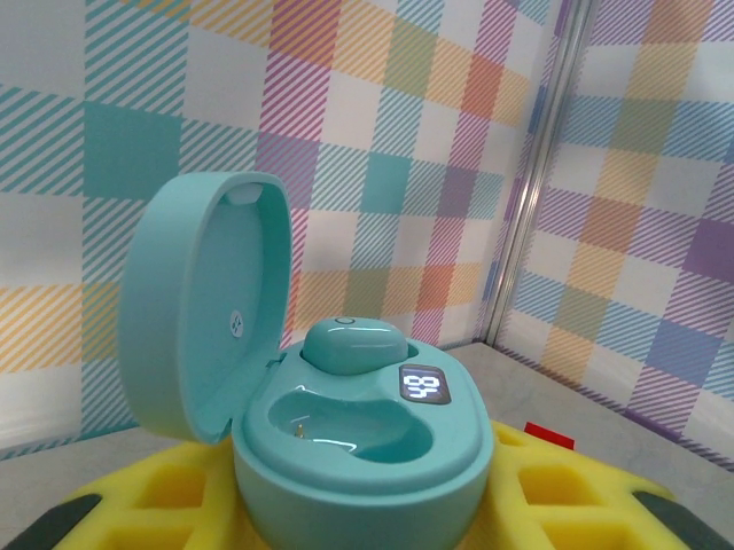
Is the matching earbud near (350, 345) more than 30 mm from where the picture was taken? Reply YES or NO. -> YES
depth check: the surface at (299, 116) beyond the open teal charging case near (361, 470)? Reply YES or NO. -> YES
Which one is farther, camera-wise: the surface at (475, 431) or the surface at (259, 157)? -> the surface at (259, 157)
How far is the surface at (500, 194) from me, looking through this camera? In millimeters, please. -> 884 mm
